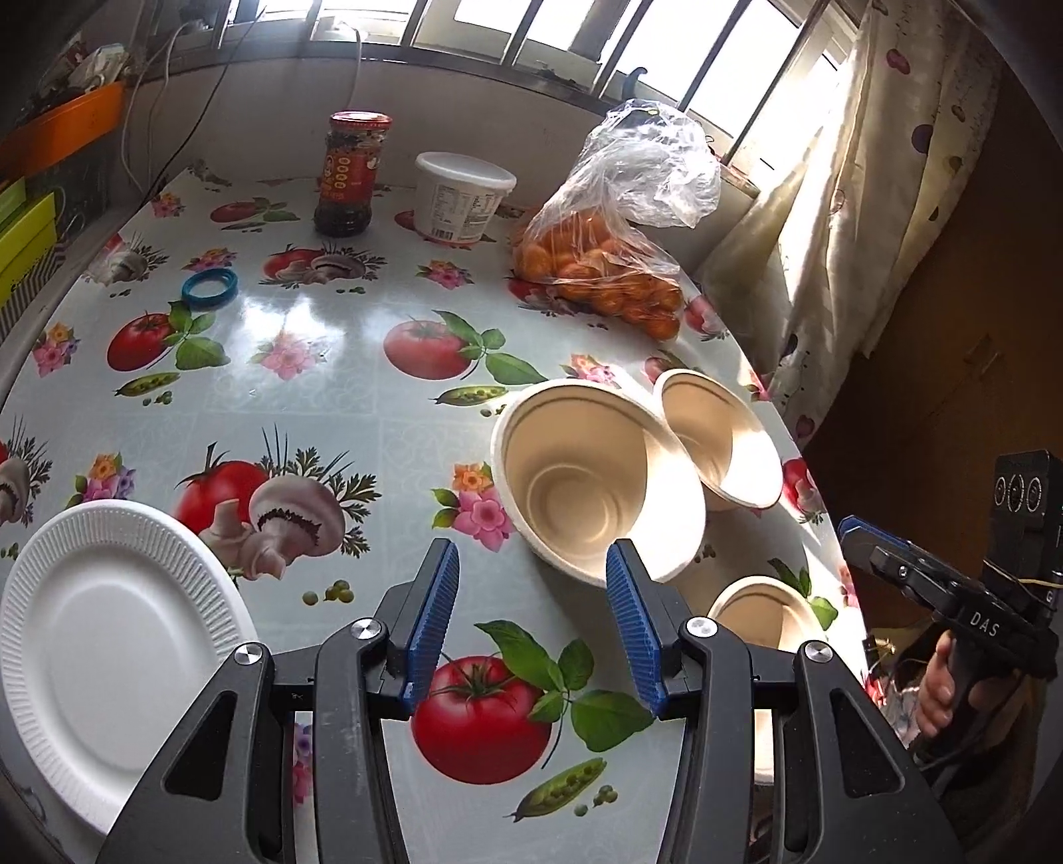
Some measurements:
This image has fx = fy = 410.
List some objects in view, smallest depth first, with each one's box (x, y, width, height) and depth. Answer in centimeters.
1. beige paper bowl: [708, 576, 118, 208], 22.2 cm
2. blue tape roll: [181, 268, 57, 42], 26.5 cm
3. beige paper bowl: [491, 379, 215, 208], 27.0 cm
4. red-lidded glass jar: [314, 111, 78, 126], 28.3 cm
5. plastic bag of oranges: [514, 100, 206, 240], 31.7 cm
6. beige paper bowl: [654, 370, 129, 140], 33.1 cm
7. white plastic tub: [415, 152, 102, 93], 36.7 cm

